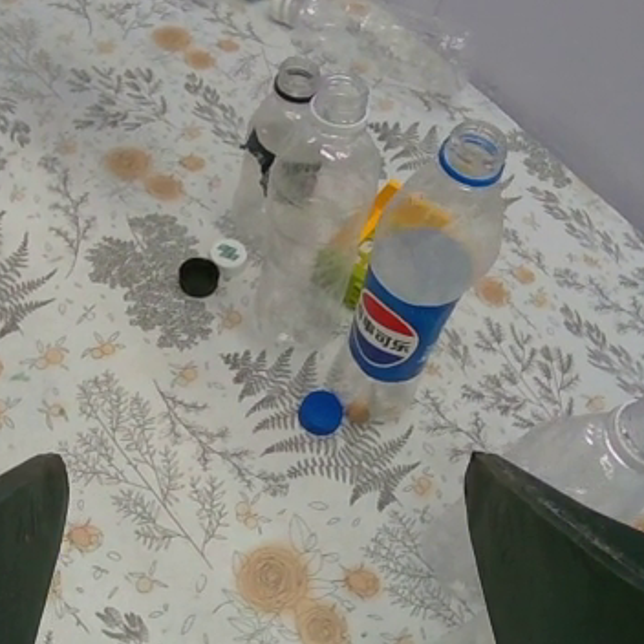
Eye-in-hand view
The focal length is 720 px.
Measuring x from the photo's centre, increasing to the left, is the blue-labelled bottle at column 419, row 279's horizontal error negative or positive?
negative

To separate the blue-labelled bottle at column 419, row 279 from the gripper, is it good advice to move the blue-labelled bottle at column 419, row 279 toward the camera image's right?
yes

